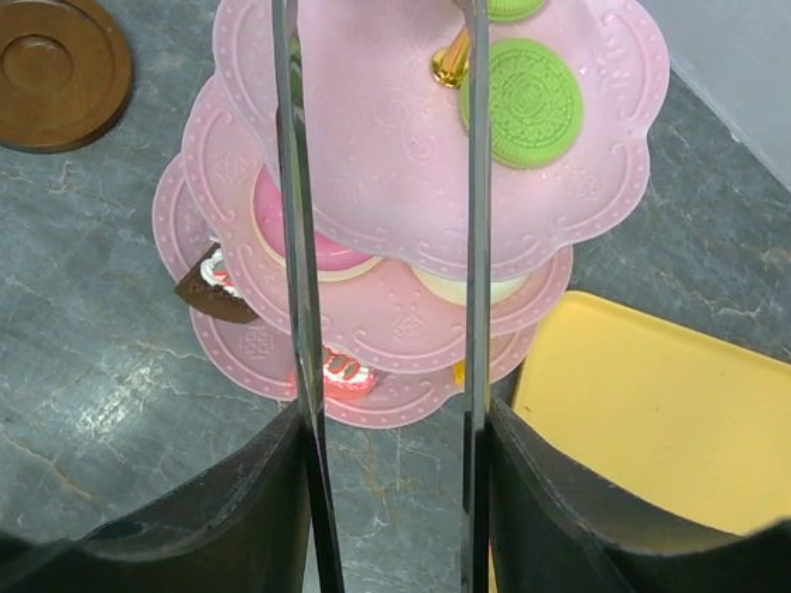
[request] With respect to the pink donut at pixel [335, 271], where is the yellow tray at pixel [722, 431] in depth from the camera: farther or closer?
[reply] farther
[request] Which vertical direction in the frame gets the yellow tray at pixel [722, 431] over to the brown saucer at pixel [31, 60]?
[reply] up
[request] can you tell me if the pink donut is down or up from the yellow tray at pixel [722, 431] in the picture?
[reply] up
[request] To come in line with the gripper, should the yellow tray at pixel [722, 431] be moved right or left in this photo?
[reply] left
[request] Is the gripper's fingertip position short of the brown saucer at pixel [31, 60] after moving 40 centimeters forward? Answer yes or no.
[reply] no
